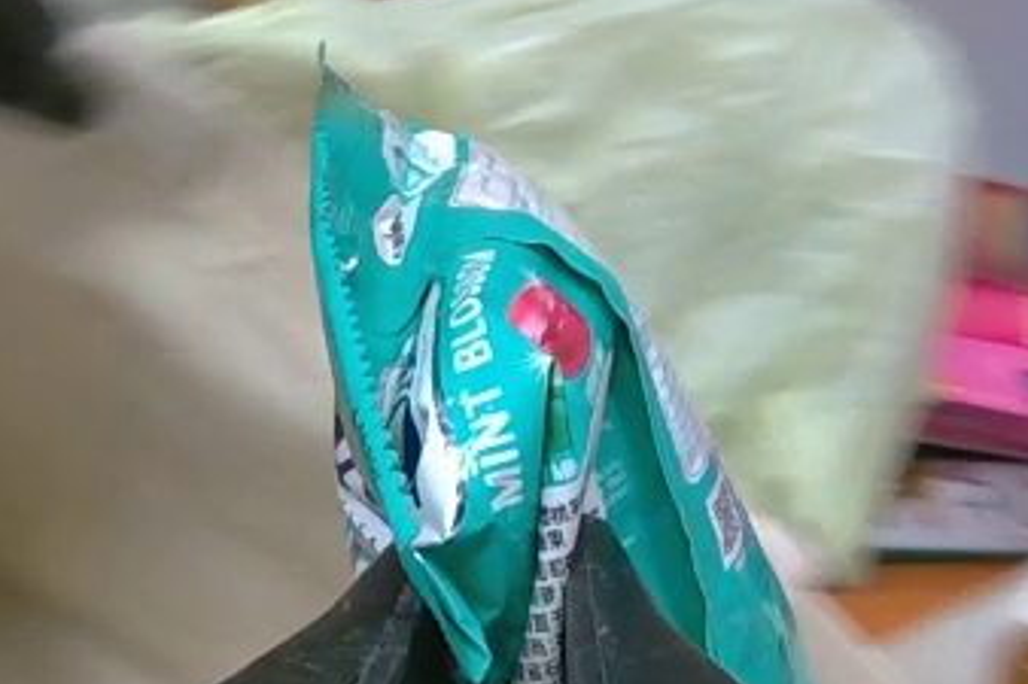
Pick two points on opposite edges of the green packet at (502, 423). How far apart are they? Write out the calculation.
Real size: about 4.2 cm
Edges: (341, 491), (664, 357)
Apparent size = sqrt((664 - 341)^2 + (491 - 357)^2) = 350 px
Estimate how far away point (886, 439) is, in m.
0.493
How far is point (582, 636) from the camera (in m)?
0.102
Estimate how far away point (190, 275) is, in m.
0.319
